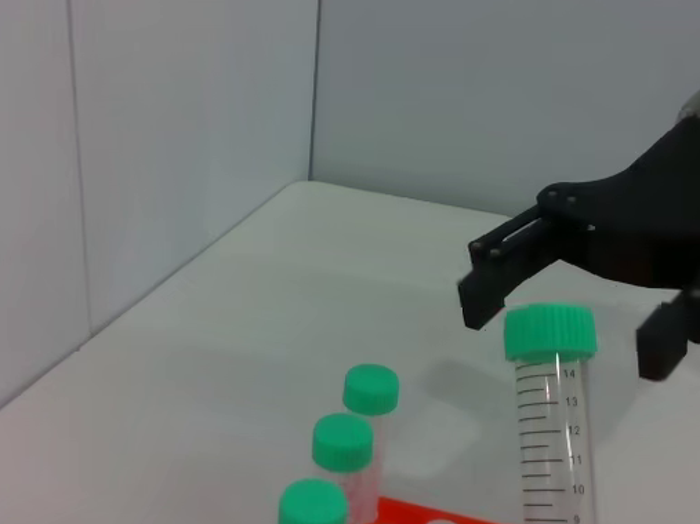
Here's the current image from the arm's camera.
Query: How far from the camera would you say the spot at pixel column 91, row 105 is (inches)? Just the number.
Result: 19.1
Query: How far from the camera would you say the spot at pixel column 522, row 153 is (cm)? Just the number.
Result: 77.4
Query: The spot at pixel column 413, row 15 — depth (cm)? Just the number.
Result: 75.6
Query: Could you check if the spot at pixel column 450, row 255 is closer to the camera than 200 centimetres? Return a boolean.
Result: True
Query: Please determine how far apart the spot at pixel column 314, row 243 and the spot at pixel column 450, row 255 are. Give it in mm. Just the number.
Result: 114
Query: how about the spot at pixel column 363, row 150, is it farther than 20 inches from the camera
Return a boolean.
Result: True
